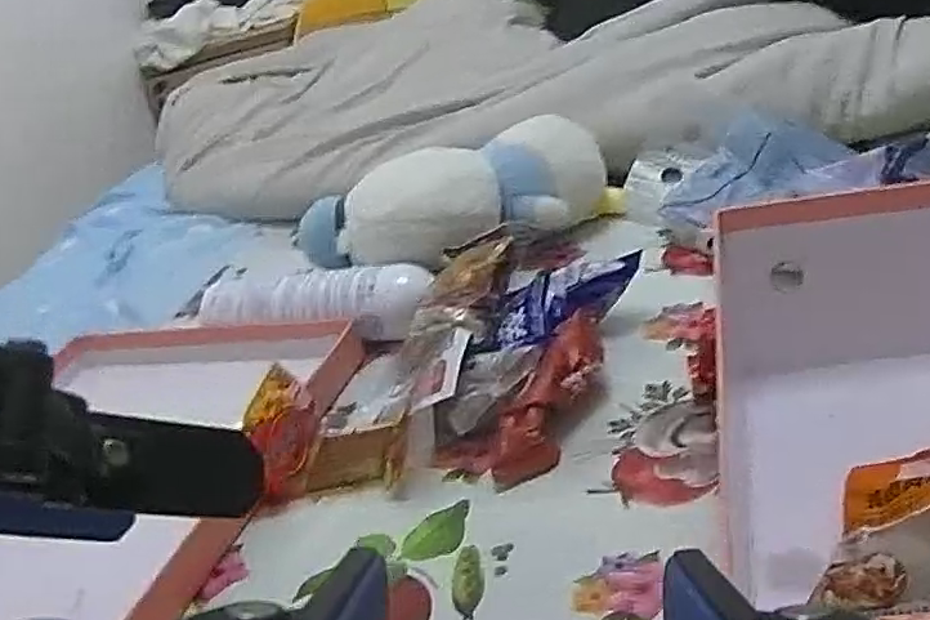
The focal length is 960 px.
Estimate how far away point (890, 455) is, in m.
0.51
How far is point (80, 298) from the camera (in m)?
1.01
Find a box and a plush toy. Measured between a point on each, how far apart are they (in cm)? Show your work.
Box: pixel (892, 321), depth ≈ 57.1 cm
Plush toy: pixel (541, 175), depth ≈ 79.0 cm
Offset across the image ≈ 24.9 cm
Depth offset = 79.0 - 57.1 = 21.9 cm
Distance = √(offset across the image² + depth offset²) = √(24.9² + 21.9²) = 33.2 cm
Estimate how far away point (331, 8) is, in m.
1.95
